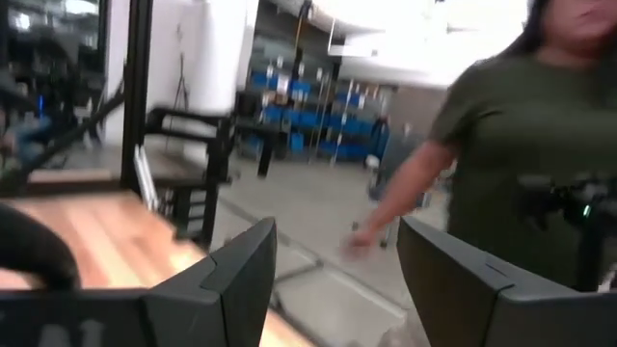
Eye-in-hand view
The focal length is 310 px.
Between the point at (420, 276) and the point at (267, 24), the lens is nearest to the point at (420, 276).
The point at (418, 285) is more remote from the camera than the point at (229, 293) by 3 cm.
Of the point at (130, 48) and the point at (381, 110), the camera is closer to the point at (130, 48).
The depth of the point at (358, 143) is 581 cm.
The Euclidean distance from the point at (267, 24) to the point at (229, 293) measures 574 cm.
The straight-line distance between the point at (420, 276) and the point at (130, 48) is 78 cm.
